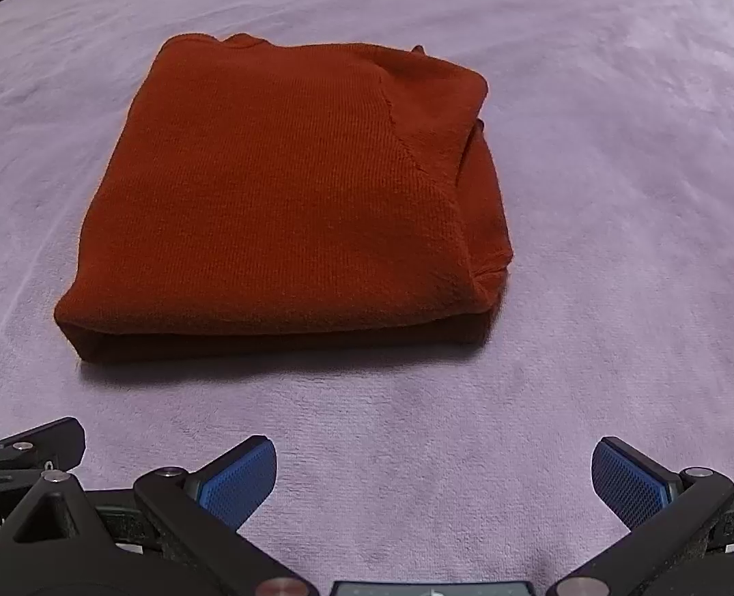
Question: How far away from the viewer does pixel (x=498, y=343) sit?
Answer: approx. 0.250 m

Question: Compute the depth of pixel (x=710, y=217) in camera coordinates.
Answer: approx. 0.287 m

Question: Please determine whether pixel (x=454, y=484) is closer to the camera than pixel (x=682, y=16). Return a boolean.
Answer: true

